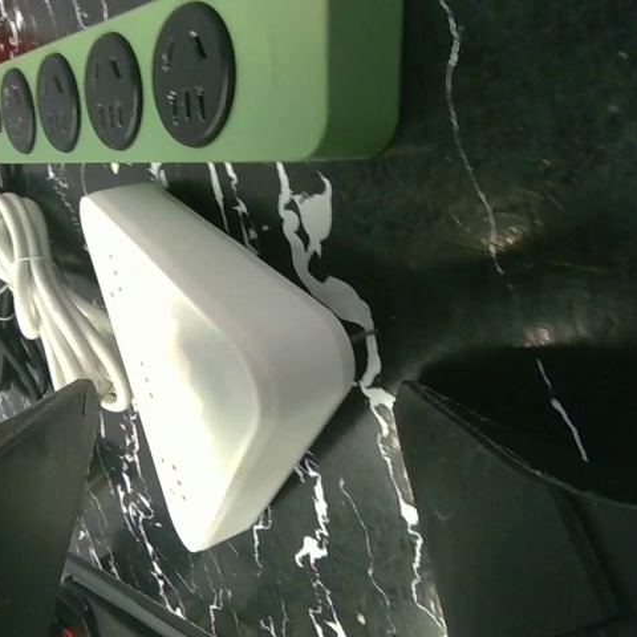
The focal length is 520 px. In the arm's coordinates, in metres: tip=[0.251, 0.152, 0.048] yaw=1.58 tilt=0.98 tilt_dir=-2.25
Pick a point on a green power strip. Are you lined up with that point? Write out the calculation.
Green power strip: pixel (177, 80)
Spot straight below the gripper: (245, 391)
Offset right in the picture ≈ -0.030 m
Offset up in the picture ≈ 0.085 m
Picture right, in the arm's axes = (cos(yaw), sin(yaw)) = (cos(1.58), sin(1.58)) = (-0.009, 1.000)
Picture up, in the arm's axes = (-sin(yaw), cos(yaw)) = (-1.000, -0.009)
Move = offset right × picture right + offset up × picture up = -0.030 × (-0.009, 1.000) + 0.085 × (-1.000, -0.009) = (-0.085, -0.031) m
Target = tip + move = (0.251, 0.152) + (-0.085, -0.031) = (0.166, 0.121) m
Distance to move = √((-0.085)² + (-0.031)²) = 0.090 m
Lined up (within 0.02 m)? 0.090 ≥ 0.02, so no
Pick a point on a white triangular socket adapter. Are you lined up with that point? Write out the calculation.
White triangular socket adapter: pixel (239, 364)
Spot straight below the gripper: (245, 391)
Offset right in the picture ≈ 0.014 m
Offset up in the picture ≈ 0.017 m
Picture right, in the arm's axes = (cos(yaw), sin(yaw)) = (cos(1.58), sin(1.58)) = (-0.009, 1.000)
Picture up, in the arm's axes = (-sin(yaw), cos(yaw)) = (-1.000, -0.009)
Move = offset right × picture right + offset up × picture up = 0.014 × (-0.009, 1.000) + 0.017 × (-1.000, -0.009) = (-0.017, 0.014) m
Target = tip + move = (0.251, 0.152) + (-0.017, 0.014) = (0.234, 0.166) m
Distance to move = √((-0.017)² + 0.014²) = 0.022 m
Lined up (within 0.02 m)? 0.022 ≥ 0.02, so no
